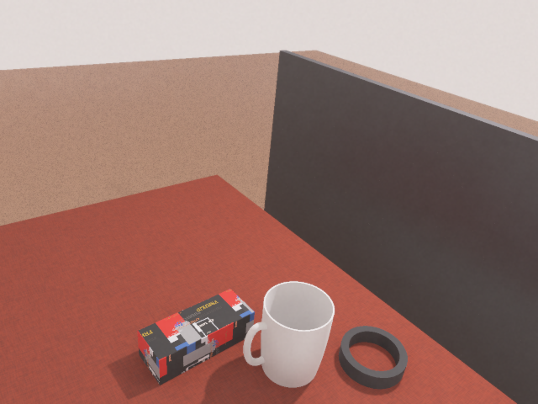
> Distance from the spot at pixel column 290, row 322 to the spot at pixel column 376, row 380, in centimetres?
15
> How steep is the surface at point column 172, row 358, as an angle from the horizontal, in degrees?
89
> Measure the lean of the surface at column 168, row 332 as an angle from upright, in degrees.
90
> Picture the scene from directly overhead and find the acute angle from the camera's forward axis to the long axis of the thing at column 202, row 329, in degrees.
47
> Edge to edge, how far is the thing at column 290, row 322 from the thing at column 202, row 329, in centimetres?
3
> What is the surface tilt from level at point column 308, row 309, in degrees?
88
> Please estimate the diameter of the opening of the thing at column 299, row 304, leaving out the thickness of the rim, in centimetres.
9
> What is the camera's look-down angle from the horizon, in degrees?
30
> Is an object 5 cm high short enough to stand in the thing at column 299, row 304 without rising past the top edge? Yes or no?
yes
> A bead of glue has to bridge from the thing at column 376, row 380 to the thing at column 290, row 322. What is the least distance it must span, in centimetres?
3
